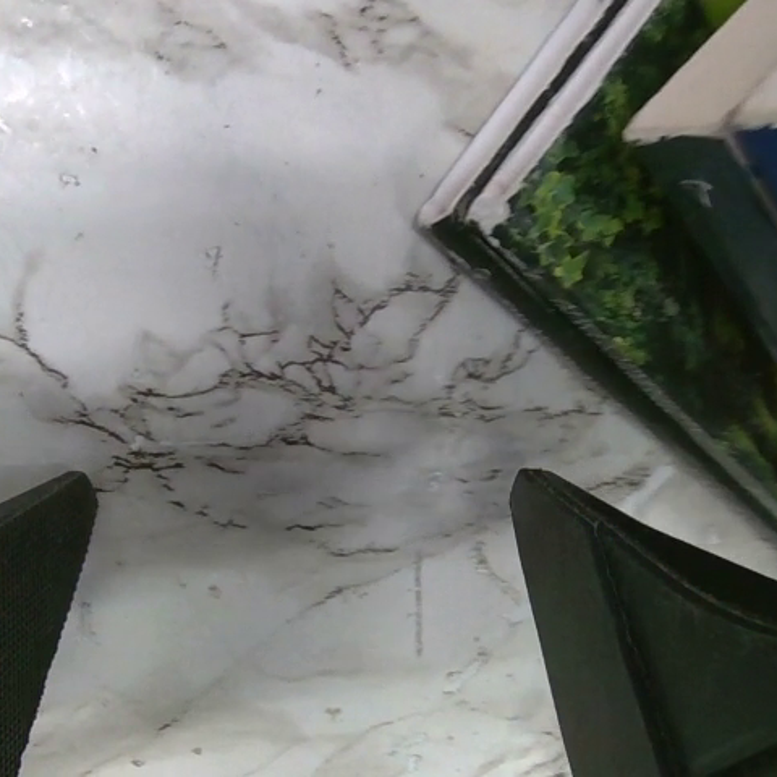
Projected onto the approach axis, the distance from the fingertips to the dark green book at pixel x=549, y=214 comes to 3.0 cm.
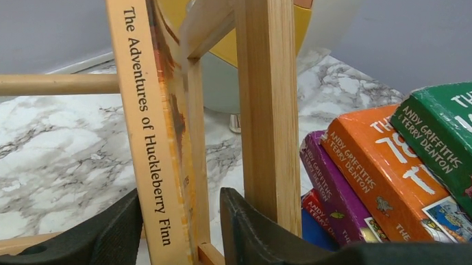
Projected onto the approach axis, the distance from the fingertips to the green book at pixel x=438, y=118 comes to 2.0 cm.
